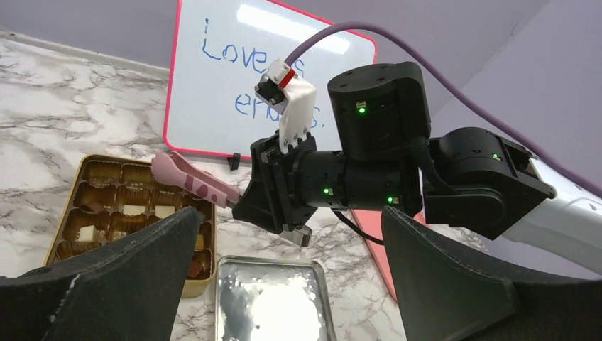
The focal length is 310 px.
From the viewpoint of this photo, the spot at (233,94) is 563 mm away.
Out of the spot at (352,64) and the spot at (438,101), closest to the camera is the spot at (352,64).
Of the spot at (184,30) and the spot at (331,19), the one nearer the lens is the spot at (184,30).
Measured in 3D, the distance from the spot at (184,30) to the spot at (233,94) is 128 mm.
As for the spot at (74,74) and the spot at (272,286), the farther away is the spot at (74,74).
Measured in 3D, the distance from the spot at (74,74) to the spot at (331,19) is 533 mm.
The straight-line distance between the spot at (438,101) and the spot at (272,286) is 843 mm.
